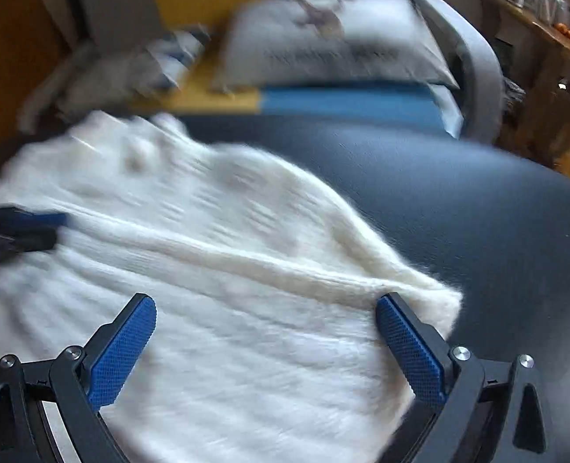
Of the sweater near [225, 277] and pixel [357, 342], the one with the larger depth is the sweater near [225, 277].
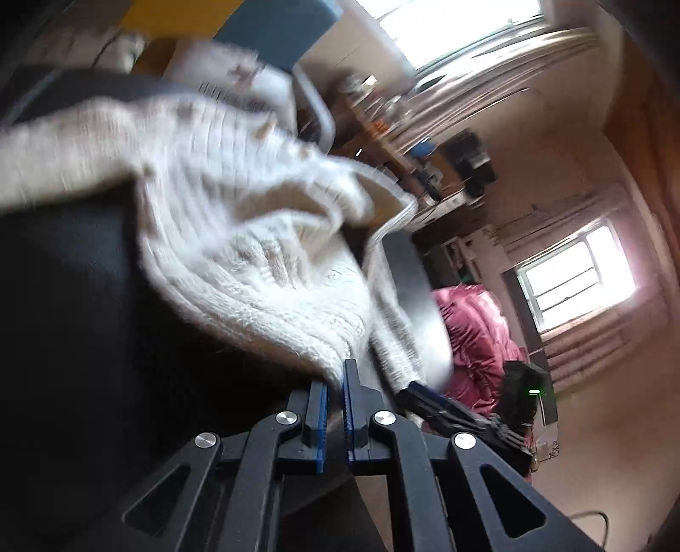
Of the pink garment near [475, 339] and pixel [398, 145], the one with the larger depth is pixel [398, 145].
